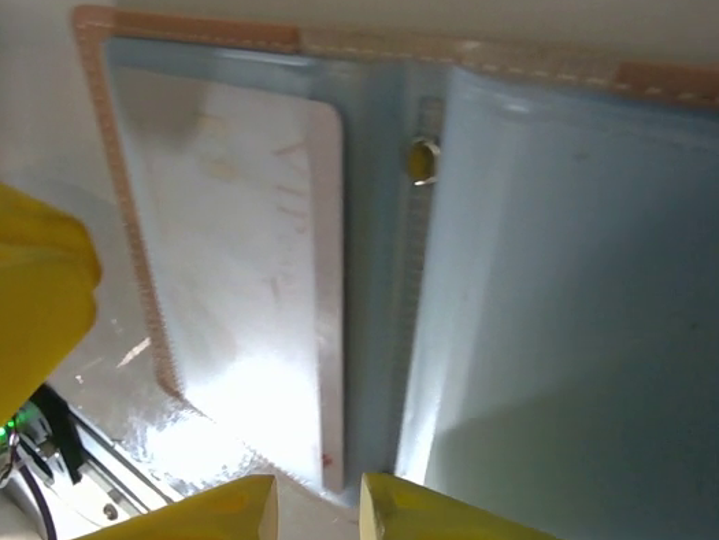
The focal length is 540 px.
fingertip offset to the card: left: 1 cm, up: 3 cm and forward: 3 cm
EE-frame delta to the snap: right: 1 cm, up: 6 cm and forward: 1 cm
